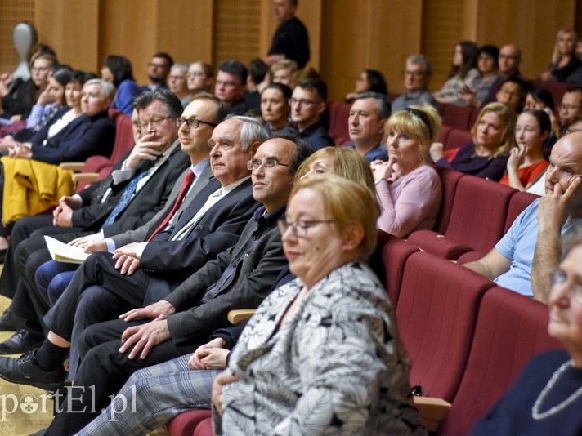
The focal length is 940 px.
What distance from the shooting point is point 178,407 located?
260cm

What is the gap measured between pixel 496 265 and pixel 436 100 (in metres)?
4.57

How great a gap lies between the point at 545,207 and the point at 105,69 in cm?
611

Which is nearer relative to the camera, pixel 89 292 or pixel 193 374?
pixel 193 374

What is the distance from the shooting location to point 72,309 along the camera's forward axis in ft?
11.6

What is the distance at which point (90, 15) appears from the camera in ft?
31.7

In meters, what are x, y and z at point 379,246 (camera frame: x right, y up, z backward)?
(0.25, -0.08, -2.68)

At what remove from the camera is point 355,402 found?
177 centimetres

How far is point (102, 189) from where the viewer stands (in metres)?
4.83

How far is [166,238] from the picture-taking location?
12.4 ft

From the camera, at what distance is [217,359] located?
2.63 metres

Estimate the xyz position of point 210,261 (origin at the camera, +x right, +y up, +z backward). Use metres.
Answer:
(-0.28, -0.15, -3.28)

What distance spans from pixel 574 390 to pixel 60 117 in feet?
17.6

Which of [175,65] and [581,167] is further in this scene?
[175,65]

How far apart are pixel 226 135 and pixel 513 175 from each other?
1.81 meters

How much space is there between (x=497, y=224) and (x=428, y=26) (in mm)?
6906

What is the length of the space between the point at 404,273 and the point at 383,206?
1589 mm

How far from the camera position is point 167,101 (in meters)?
4.49

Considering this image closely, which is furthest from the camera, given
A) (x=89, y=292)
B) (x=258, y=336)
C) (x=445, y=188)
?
(x=445, y=188)

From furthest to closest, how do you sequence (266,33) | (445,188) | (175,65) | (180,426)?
(266,33)
(175,65)
(445,188)
(180,426)

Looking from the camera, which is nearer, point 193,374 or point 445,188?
point 193,374

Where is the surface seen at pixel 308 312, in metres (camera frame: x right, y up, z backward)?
(0.04, -0.20, -1.94)

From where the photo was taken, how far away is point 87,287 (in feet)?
11.6
